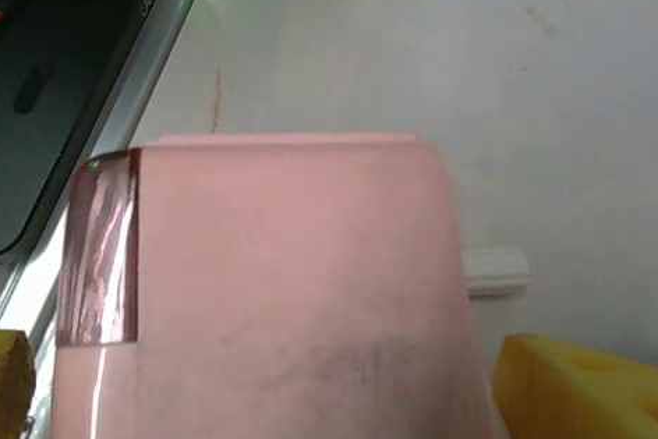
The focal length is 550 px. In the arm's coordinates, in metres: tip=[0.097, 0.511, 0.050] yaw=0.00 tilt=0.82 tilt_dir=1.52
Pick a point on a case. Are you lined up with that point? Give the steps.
Case: pixel (273, 317)
Spot straight below the gripper: (264, 359)
Gap right in the picture ≈ 0.000 m
Gap up in the picture ≈ 0.005 m
Picture right, in the arm's axes = (cos(yaw), sin(yaw)) = (cos(0.00), sin(0.00)) = (1.000, 0.000)
Picture up, in the arm's axes = (-sin(yaw), cos(yaw)) = (0.000, 1.000)
Move = gap right × picture right + gap up × picture up = 0.000 × (1.000, 0.000) + 0.005 × (0.000, 1.000) = (0.000, 0.005) m
Goal = tip + move = (0.097, 0.511) + (0.000, 0.005) = (0.097, 0.516) m
Distance to move = √(0.000² + 0.005²) = 0.005 m
Lined up (within 0.02 m)? 0.005 < 0.02, so yes
